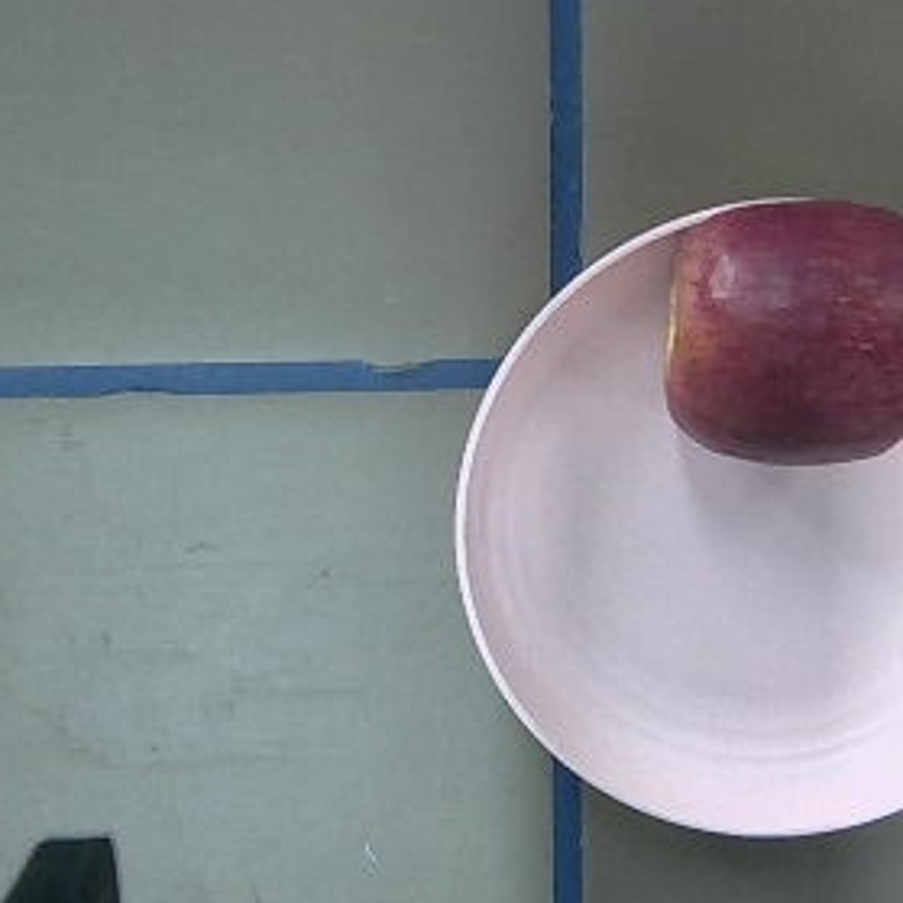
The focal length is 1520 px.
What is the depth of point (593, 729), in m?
0.487
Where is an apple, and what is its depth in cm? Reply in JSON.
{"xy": [801, 302], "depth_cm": 39.7}
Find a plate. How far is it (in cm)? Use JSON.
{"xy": [771, 652], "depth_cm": 49.3}
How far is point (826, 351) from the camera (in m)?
0.397
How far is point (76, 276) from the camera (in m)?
0.475
